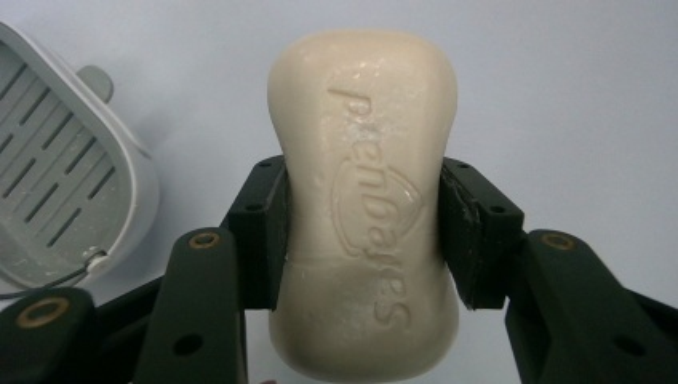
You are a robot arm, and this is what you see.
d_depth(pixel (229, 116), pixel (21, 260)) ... 45 mm.
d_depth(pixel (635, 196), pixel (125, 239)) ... 66 mm.
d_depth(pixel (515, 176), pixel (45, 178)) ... 49 mm.
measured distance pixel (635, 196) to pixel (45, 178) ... 321 mm.
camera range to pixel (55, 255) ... 160 mm.
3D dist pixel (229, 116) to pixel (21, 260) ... 119 mm.
